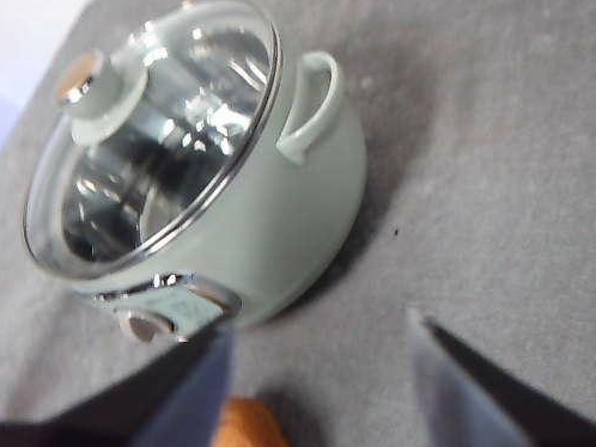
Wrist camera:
sensor-to-spot at pixel column 400, row 248 distance ... 15 inches
distance from the spot at pixel column 424, row 430 to the spot at pixel column 133, row 393 ... 11 inches
lens-to-spot at pixel column 133, row 393 distance ... 4 inches
spatial distance the spot at pixel column 263, row 228 to the spot at pixel column 281, row 353 ... 4 inches
the spot at pixel column 502, row 77 to the spot at pixel column 400, row 248 straight line ... 6 inches
camera range to the spot at pixel column 424, row 430 ... 13 inches
the spot at pixel column 346, row 226 camera depth ... 15 inches
